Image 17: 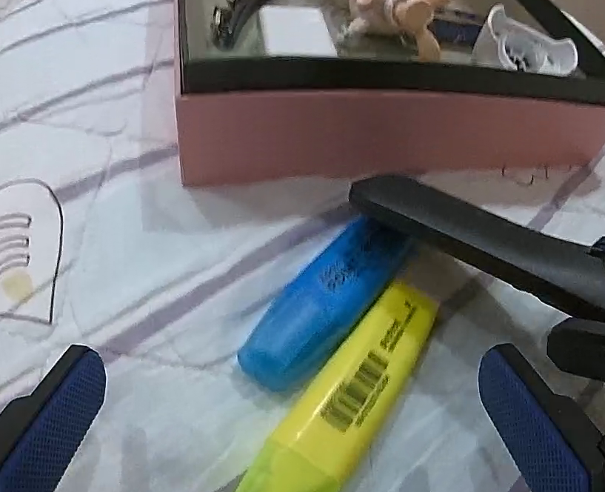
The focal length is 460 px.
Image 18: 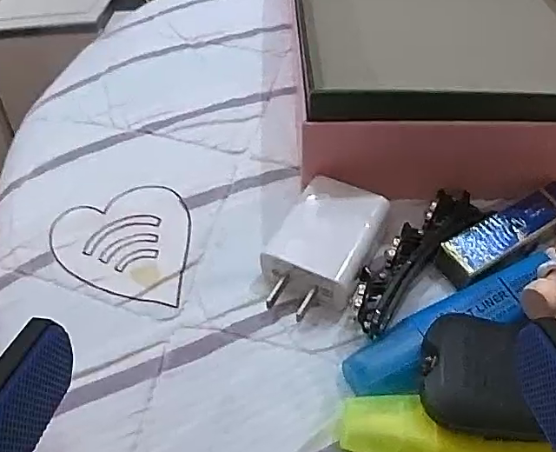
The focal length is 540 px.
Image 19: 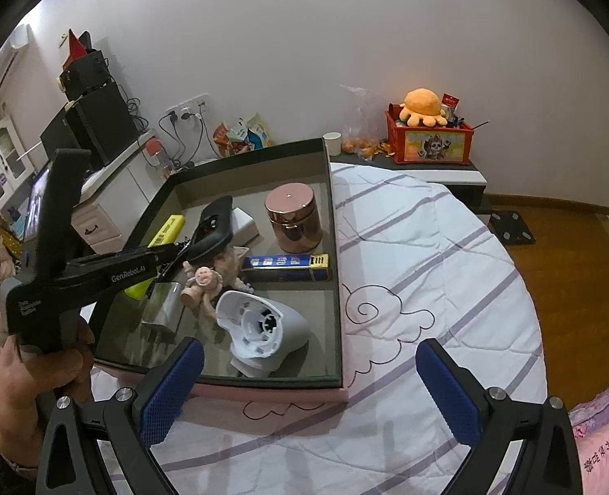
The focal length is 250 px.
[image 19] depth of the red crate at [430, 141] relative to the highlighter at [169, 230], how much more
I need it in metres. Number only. 0.587
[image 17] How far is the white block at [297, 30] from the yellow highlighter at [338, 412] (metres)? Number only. 0.183
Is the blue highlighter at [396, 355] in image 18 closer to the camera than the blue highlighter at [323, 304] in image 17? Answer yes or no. no
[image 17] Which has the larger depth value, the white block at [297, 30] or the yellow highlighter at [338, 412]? white block
